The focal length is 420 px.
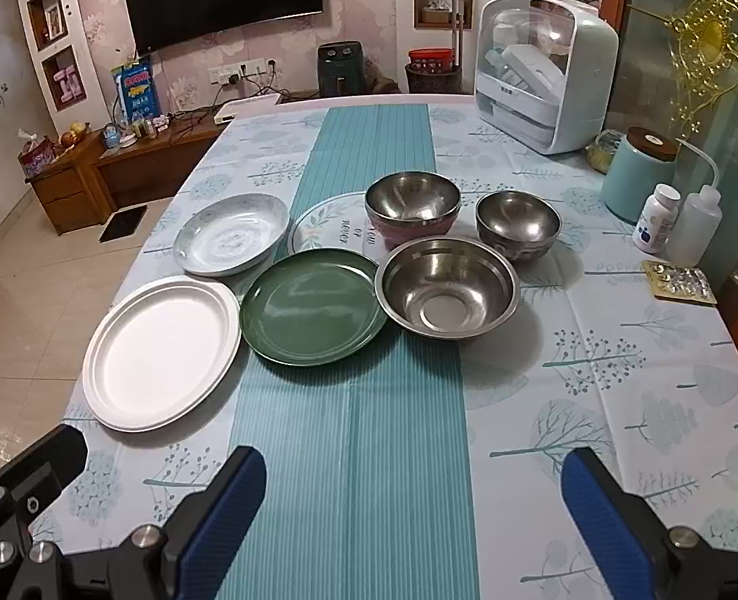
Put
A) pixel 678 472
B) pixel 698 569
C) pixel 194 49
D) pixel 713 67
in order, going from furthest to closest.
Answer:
pixel 194 49 → pixel 713 67 → pixel 678 472 → pixel 698 569

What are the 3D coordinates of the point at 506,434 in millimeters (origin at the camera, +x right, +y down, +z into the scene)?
(126, 125, 353)

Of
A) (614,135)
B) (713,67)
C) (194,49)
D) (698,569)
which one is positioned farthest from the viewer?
(194,49)

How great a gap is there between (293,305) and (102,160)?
2.253m

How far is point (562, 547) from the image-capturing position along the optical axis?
27.2 cm

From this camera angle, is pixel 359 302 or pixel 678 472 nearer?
pixel 678 472

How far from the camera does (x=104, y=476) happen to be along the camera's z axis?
0.349 m

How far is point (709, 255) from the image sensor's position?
473 mm

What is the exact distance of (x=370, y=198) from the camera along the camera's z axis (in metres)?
0.521

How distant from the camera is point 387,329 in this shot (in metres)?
0.450

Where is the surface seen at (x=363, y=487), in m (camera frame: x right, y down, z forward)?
(-0.007, 0.162, 0.333)

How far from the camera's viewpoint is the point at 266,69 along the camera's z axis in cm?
199.5

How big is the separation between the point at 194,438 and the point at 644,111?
3.144 feet

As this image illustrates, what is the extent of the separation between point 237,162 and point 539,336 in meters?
0.644

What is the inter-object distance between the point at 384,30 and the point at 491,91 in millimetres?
1489

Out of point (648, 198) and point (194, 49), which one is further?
point (194, 49)

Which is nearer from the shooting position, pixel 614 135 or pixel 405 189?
pixel 405 189

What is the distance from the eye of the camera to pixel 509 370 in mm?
400

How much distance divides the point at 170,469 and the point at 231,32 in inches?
89.12

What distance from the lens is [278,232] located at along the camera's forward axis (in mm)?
572

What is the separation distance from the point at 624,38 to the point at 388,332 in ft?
2.624

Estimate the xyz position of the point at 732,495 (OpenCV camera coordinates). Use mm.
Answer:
(367, 193, 260)

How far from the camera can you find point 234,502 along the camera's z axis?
93 mm
